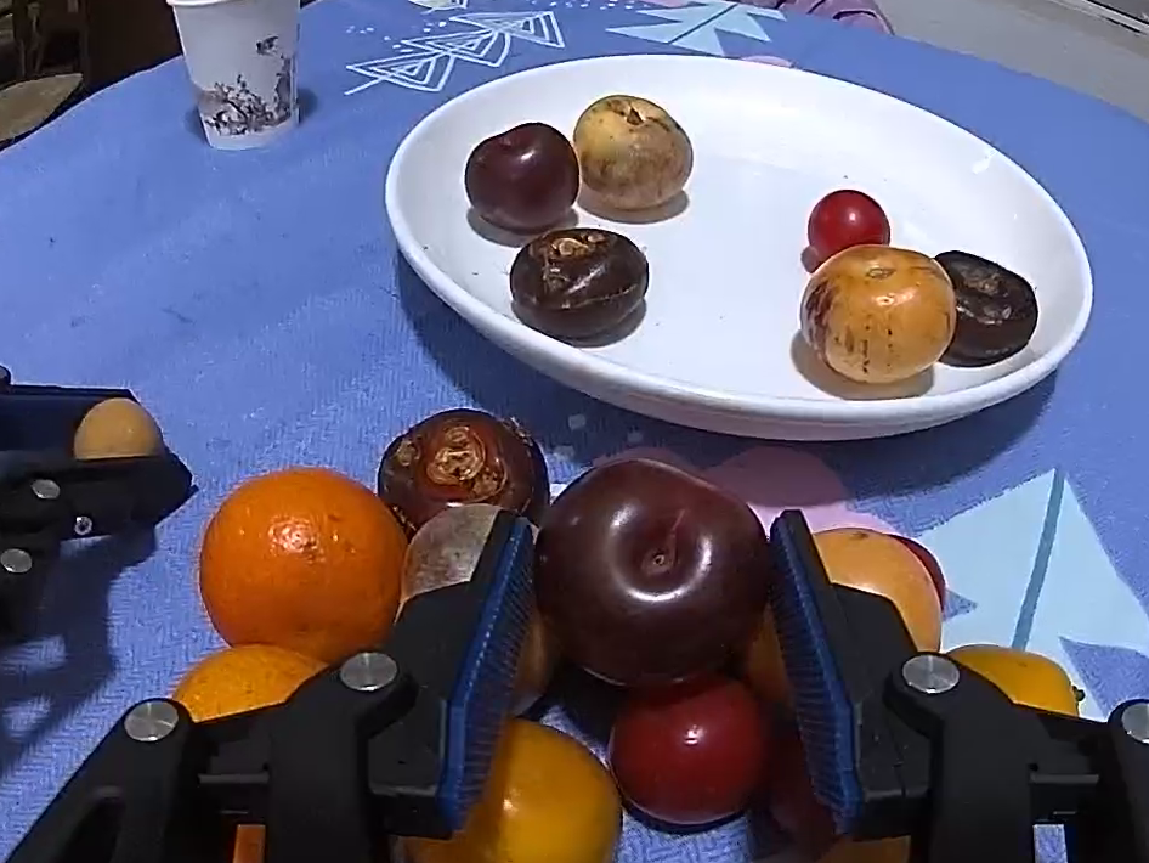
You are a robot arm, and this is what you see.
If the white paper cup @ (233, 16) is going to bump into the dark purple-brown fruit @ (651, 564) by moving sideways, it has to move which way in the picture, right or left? right
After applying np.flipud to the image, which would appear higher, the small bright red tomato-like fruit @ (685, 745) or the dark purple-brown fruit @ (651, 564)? the small bright red tomato-like fruit
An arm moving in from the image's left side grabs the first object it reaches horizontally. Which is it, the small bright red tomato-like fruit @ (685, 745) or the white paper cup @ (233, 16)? the white paper cup
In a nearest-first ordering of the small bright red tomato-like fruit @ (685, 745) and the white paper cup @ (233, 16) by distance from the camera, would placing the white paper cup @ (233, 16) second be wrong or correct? correct
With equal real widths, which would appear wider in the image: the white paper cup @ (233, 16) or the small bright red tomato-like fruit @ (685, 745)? the small bright red tomato-like fruit
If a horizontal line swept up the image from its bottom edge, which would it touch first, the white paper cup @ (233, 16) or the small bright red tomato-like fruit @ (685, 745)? the small bright red tomato-like fruit
